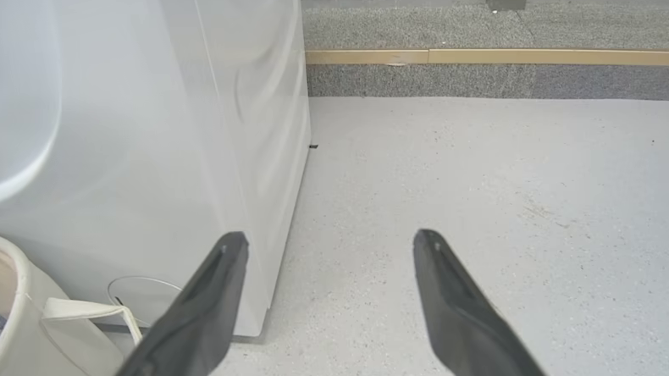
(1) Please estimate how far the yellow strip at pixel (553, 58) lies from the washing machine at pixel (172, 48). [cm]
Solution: roughly 86.0 centimetres
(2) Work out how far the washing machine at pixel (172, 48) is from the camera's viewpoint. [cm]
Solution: roughly 26.4 centimetres
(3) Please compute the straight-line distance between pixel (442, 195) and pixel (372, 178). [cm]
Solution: roughly 12.7 centimetres
